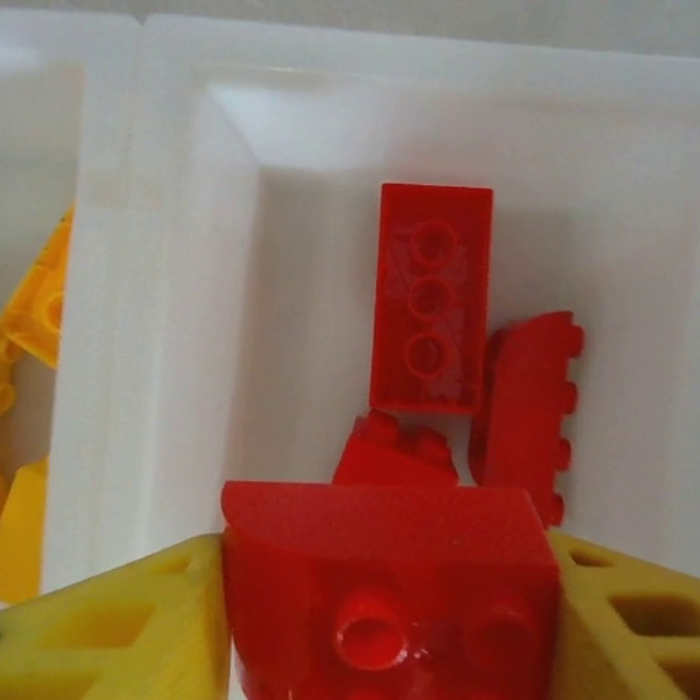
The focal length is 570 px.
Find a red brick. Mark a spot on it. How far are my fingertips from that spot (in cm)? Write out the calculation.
Where the fingertips would meet: at (378, 568), depth ≈ 9.3 cm
Red brick: at (384, 533), depth ≈ 7.4 cm
Forward = object depth − fingertip depth = 7.4 − 9.3 = -1.9 cm
Right of the fingertips ≈ 0.0 cm
Down from the fingertips ≈ -1.2 cm
Total distance = √(forward² + right² + down²) = √((-1.9)² + 0.0² + (-1.2)²) = 2.2 cm
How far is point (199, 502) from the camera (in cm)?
14.6
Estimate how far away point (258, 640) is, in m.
0.074
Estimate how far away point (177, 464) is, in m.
0.128
